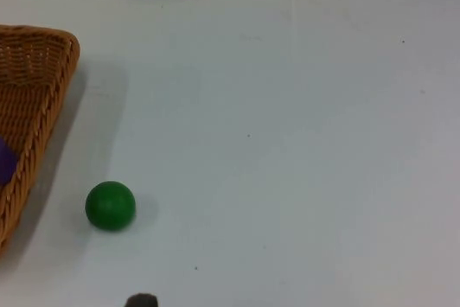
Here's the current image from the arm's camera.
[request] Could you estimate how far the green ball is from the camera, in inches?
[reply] 17.5
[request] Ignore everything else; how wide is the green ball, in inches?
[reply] 1.7
